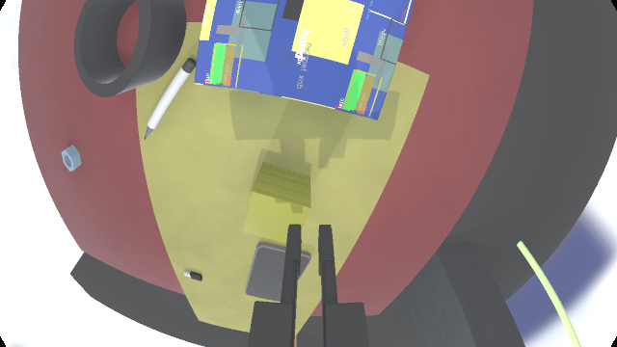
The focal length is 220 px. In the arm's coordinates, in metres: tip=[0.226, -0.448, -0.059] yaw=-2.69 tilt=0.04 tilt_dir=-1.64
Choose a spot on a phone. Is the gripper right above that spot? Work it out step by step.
Phone: pixel (270, 271)
Going straight down, the gripper lands at: (309, 210)
Error right in the image: about -0.051 m
Error up in the image: about -0.144 m
Image right, in the arm's axes = (cos(yaw), sin(yaw)) = (cos(-2.69), sin(-2.69)) = (-0.900, -0.436)
Image up, in the arm's axes = (-sin(yaw), cos(yaw)) = (0.436, -0.900)
Move = error right * image right + error up * image up = -0.051 * (-0.900, -0.436) + (-0.144) * (0.436, -0.900) = (-0.017, 0.152) m
Goal = tip + move = (0.226, -0.448) + (-0.017, 0.152) = (0.209, -0.296) m
Length of the move = sqrt((-0.017)^2 + 0.152^2) = 0.153 m
Lined up (within 0.02 m)? 0.153 >= 0.02, so no
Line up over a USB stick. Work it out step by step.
USB stick: pixel (193, 275)
Going straight down, the gripper lands at: (309, 210)
Error right in the image: about -0.186 m
Error up in the image: about -0.181 m
Image right, in the arm's axes = (cos(yaw), sin(yaw)) = (cos(-2.69), sin(-2.69)) = (-0.900, -0.436)
Image up, in the arm's axes = (-sin(yaw), cos(yaw)) = (0.436, -0.900)
Move = error right * image right + error up * image up = -0.186 * (-0.900, -0.436) + (-0.181) * (0.436, -0.900) = (0.088, 0.244) m
Goal = tip + move = (0.226, -0.448) + (0.088, 0.244) = (0.314, -0.204) m
Length of the move = sqrt(0.088^2 + 0.244^2) = 0.259 m
Lined up to begin with (within 0.02 m)? 0.259 >= 0.02, so no
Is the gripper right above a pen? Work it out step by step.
Pen: pixel (170, 94)
Going straight down, the gripper lands at: (309, 210)
Error right in the image: about -0.117 m
Error up in the image: about 0.088 m
Image right, in the arm's axes = (cos(yaw), sin(yaw)) = (cos(-2.69), sin(-2.69)) = (-0.900, -0.436)
Image up, in the arm's axes = (-sin(yaw), cos(yaw)) = (0.436, -0.900)
Move = error right * image right + error up * image up = -0.117 * (-0.900, -0.436) + 0.088 * (0.436, -0.900) = (0.144, -0.028) m
Goal = tip + move = (0.226, -0.448) + (0.144, -0.028) = (0.370, -0.476) m
Length of the move = sqrt(0.144^2 + (-0.028)^2) = 0.147 m
Lined up (within 0.02 m)? 0.147 >= 0.02, so no
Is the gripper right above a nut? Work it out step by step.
Nut: pixel (73, 157)
Going straight down, the gripper lands at: (309, 210)
Error right in the image: about -0.320 m
Error up in the image: about 0.039 m
Image right, in the arm's axes = (cos(yaw), sin(yaw)) = (cos(-2.69), sin(-2.69)) = (-0.900, -0.436)
Image up, in the arm's axes = (-sin(yaw), cos(yaw)) = (0.436, -0.900)
Move = error right * image right + error up * image up = -0.320 * (-0.900, -0.436) + 0.039 * (0.436, -0.900) = (0.305, 0.104) m
Goal = tip + move = (0.226, -0.448) + (0.305, 0.104) = (0.531, -0.344) m
Length of the move = sqrt(0.305^2 + 0.104^2) = 0.322 m
Lined up (within 0.02 m)? 0.322 >= 0.02, so no
